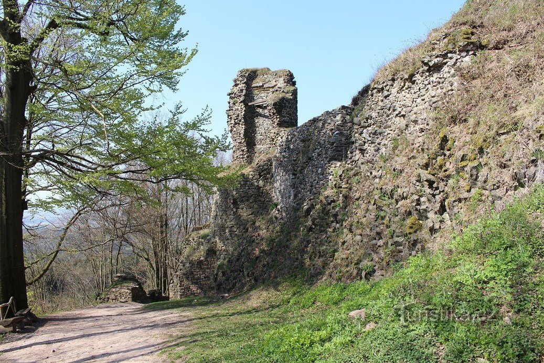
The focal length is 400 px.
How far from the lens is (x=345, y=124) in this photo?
12.1 meters

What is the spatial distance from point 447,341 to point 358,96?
8.93 metres

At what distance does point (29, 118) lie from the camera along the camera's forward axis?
12.0 meters

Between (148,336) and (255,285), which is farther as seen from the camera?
(255,285)

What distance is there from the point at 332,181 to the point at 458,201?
5286 mm

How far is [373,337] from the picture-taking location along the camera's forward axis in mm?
4914

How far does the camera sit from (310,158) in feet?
44.8

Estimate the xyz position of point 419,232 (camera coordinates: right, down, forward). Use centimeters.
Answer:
(274, 94, 737)

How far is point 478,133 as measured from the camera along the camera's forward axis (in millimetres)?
6816

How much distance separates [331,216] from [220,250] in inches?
295

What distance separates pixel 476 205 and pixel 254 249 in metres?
10.1

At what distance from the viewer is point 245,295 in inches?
520

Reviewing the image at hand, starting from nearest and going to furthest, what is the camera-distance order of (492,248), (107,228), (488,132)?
(492,248), (488,132), (107,228)

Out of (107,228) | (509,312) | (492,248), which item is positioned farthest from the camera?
(107,228)

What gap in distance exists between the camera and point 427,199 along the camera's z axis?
7.48 metres

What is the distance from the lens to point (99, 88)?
10.9 metres

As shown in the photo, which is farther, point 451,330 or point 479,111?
point 479,111

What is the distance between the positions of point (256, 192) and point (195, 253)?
4.20 meters

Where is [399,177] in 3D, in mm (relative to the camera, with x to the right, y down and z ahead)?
(2742, -96, 8516)

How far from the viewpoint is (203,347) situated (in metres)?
7.16

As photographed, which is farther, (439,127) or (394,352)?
(439,127)

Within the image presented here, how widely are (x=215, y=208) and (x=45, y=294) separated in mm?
16763

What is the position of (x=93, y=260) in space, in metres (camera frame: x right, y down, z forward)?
(-12.67, 5.65, 28.12)
